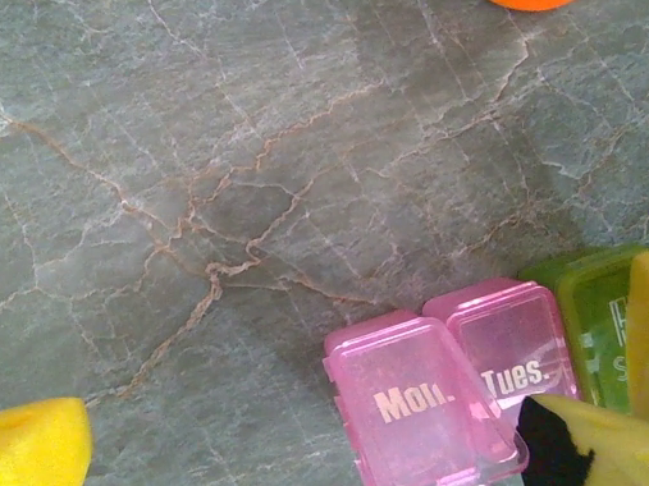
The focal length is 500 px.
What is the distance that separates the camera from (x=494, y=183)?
0.143 m

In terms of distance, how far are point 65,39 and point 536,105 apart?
128mm

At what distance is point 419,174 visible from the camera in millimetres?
140

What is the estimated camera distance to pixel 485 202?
14.3 cm

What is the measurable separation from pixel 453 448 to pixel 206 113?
0.100m

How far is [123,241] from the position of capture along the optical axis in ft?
0.423

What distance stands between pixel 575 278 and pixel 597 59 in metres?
0.065

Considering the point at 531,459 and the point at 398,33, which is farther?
the point at 398,33

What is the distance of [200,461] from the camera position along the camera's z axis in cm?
13.6

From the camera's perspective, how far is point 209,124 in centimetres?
13.0

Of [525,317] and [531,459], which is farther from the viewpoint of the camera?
[525,317]

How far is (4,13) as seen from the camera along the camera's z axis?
0.121 metres

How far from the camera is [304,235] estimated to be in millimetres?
136

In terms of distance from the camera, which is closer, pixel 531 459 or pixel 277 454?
pixel 531 459

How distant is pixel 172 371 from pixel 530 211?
109mm

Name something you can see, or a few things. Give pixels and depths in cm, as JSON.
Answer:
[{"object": "green lid", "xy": [594, 311], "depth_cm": 12.5}, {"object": "containers", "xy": [453, 402], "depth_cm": 11.4}]

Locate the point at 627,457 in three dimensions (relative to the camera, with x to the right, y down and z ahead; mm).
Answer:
(40, 28, 68)

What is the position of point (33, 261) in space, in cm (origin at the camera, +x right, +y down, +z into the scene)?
(-7.6, 0.5, 12.6)
